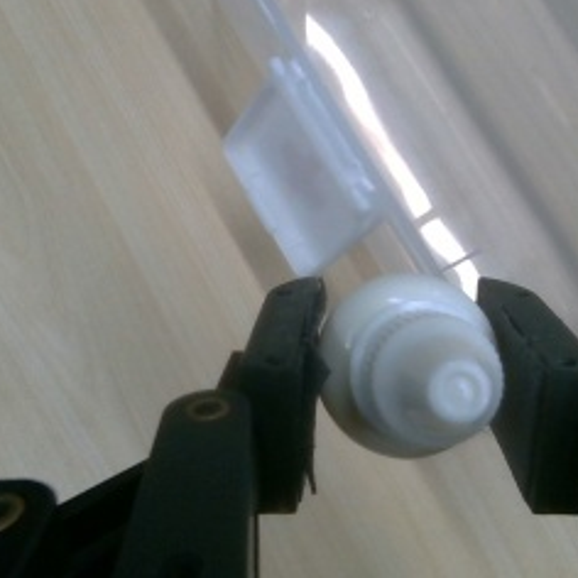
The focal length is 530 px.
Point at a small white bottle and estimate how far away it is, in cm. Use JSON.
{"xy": [415, 368], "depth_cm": 7.4}
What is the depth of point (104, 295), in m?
0.263
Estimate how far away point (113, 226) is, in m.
0.268
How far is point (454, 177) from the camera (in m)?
0.280
